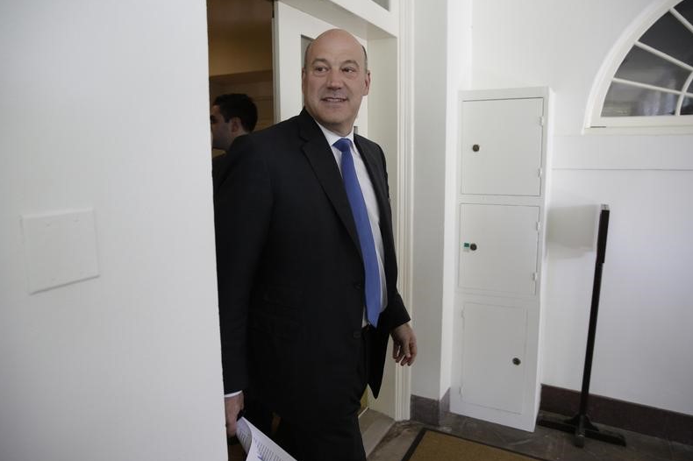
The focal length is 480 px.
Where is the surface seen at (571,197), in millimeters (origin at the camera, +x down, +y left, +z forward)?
(-198, -1352, 2883)

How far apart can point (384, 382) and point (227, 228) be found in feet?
6.09

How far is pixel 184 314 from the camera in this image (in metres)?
0.97

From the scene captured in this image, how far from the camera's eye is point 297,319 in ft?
4.70

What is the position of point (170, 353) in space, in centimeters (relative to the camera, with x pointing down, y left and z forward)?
(24, 34, 94)

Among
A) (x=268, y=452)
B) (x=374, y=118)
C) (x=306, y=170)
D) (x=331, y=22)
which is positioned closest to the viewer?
(x=268, y=452)

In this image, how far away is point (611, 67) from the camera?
9.19 feet

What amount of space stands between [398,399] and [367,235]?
5.29 ft

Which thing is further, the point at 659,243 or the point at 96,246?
the point at 659,243

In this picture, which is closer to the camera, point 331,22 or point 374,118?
point 331,22

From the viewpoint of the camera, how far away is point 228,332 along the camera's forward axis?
1341mm

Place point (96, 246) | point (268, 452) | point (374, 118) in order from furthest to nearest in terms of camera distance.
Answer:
point (374, 118) > point (268, 452) > point (96, 246)

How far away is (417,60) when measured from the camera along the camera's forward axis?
2638 mm

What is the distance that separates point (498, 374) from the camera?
2839 mm

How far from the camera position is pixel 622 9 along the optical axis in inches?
105

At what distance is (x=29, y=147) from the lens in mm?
677

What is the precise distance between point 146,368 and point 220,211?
0.58 metres

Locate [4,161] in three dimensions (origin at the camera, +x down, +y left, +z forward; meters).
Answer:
(-0.09, 0.46, 0.65)

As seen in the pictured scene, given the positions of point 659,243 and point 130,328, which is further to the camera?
point 659,243

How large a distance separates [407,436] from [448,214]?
4.26 ft

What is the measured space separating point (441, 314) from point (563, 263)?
86cm

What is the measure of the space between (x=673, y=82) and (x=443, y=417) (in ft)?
7.77

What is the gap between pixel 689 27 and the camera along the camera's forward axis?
8.66 feet
